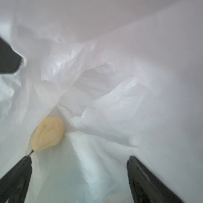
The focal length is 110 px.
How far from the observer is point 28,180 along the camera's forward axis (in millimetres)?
82

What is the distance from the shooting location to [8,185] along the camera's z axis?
58 mm

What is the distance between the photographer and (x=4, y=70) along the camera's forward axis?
0.076 m

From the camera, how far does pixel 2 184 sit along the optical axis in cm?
5.6

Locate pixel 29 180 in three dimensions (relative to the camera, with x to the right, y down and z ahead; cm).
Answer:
(-5.8, 6.0, 8.3)

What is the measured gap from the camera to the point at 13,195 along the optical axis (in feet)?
0.222

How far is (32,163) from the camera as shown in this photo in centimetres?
20.2

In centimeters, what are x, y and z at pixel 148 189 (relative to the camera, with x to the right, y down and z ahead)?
(2.7, 4.9, 7.6)

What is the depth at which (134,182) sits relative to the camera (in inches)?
3.62

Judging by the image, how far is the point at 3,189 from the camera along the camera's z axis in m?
0.054

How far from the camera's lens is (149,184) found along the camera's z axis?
7.4 centimetres

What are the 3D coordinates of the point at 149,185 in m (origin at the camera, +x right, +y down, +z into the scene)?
(0.027, 0.046, 0.074)

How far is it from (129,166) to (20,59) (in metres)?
0.122
